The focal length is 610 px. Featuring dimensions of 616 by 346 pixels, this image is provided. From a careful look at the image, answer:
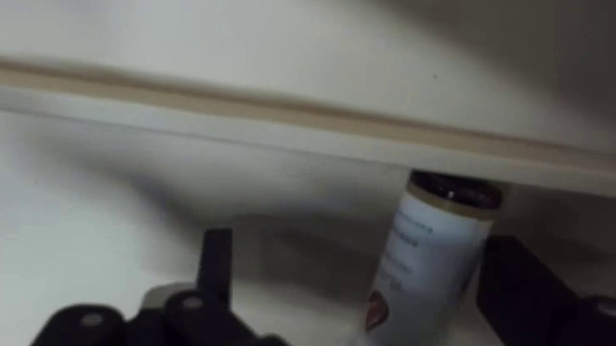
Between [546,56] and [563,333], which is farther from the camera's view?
[546,56]

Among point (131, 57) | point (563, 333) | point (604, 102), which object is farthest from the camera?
point (604, 102)

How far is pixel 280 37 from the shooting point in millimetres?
159

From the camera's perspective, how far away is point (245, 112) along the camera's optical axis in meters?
0.154

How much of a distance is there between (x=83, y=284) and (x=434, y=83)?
11.4 centimetres

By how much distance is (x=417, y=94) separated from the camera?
0.169 metres

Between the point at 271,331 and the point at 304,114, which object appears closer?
the point at 304,114

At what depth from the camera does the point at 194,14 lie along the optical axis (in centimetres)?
15.4

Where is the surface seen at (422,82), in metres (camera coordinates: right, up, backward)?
(0.030, 0.024, -0.168)

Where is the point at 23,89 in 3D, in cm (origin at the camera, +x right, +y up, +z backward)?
(-6.6, 1.9, -13.7)

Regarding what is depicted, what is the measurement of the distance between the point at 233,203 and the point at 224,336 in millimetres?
67

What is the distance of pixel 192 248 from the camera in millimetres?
173

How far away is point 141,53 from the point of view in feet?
0.508

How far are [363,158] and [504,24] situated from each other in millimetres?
52

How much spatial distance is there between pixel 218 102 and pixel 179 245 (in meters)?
0.044

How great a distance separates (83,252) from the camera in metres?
0.169

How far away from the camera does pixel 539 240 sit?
185 mm
